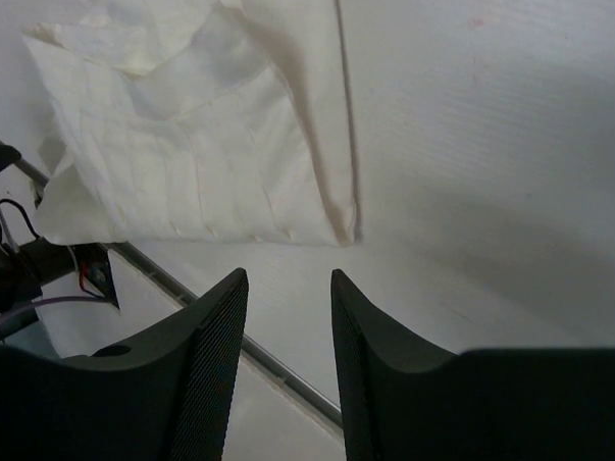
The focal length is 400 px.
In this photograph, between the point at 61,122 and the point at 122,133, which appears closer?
the point at 122,133

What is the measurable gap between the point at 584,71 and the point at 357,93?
0.320 feet

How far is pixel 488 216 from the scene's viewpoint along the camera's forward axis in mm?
192

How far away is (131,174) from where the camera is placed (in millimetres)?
328

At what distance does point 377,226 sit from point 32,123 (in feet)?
1.60

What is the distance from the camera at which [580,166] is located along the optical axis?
0.524 ft

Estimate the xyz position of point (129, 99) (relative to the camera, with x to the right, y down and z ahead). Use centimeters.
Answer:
(-13.1, -9.6, 29.1)

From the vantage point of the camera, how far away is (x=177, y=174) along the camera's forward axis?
29.6 cm

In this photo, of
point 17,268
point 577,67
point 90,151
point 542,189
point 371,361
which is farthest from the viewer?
point 17,268

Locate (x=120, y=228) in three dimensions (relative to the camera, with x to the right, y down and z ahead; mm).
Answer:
(-178, -1, 378)

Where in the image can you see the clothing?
(182, 155)

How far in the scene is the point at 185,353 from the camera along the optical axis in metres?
0.07

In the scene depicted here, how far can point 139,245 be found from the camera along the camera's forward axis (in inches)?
17.63

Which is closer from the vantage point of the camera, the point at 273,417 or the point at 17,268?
the point at 273,417

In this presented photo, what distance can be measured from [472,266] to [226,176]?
15.8 centimetres

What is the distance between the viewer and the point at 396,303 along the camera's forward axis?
0.823ft

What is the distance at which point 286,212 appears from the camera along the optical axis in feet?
0.78
